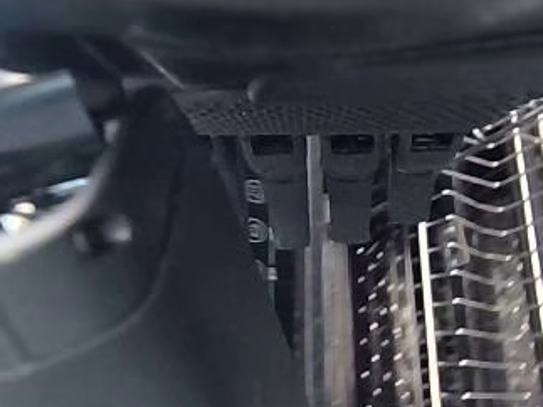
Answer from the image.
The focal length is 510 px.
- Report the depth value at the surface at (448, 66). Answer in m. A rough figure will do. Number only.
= 0.06
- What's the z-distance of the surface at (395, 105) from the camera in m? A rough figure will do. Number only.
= 0.08
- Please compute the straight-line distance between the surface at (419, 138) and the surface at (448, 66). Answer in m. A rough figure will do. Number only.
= 0.05
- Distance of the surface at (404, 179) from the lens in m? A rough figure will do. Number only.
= 0.13
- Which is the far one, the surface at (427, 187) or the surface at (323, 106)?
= surface at (427, 187)
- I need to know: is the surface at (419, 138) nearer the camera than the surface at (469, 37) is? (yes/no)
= no
